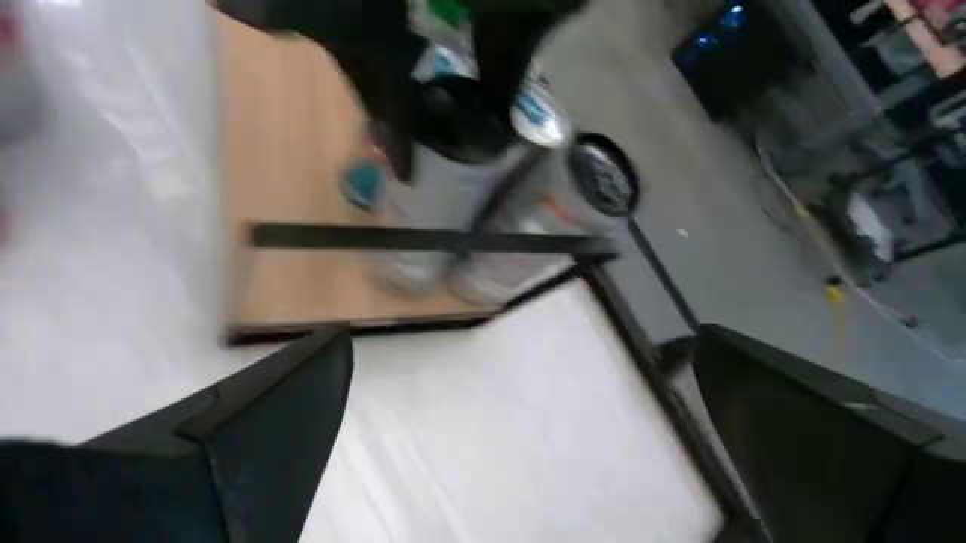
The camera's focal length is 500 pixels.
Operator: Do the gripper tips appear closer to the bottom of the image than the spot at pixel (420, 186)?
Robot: yes
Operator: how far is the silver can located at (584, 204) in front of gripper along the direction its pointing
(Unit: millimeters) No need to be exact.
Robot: about 162 millimetres
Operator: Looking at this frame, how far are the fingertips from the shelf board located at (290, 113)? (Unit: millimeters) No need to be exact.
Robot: about 330 millimetres
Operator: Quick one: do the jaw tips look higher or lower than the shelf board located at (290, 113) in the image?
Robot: lower
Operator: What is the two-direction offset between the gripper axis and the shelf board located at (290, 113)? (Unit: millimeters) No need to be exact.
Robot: left: 153 millimetres, up: 38 millimetres
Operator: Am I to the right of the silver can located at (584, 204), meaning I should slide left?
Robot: no
